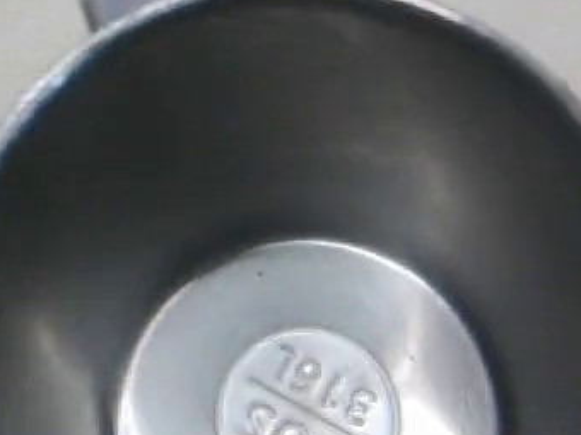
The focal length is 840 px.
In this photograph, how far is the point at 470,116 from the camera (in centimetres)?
11.2

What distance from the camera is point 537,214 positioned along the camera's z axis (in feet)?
0.365

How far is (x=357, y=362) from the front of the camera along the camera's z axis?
0.128 metres

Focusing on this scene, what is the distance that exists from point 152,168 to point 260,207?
0.063ft

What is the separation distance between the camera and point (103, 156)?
11.5cm

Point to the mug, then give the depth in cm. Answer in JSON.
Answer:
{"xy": [301, 318], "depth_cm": 13.1}

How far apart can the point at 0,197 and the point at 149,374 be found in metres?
0.040

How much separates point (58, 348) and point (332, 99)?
0.052 meters

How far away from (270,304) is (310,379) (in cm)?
1.3

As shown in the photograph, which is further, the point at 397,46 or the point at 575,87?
the point at 575,87

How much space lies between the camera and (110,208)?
120 mm

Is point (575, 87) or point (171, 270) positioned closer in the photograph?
point (171, 270)

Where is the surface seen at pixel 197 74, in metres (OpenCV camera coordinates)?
(-0.013, -0.020, 0.116)

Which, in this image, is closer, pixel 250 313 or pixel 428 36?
pixel 428 36

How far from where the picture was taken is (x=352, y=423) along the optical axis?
4.90 inches

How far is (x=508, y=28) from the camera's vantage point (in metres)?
0.206

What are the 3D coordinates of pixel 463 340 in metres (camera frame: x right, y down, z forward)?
(0.026, 0.018, 0.127)

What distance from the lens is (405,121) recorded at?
0.387 feet
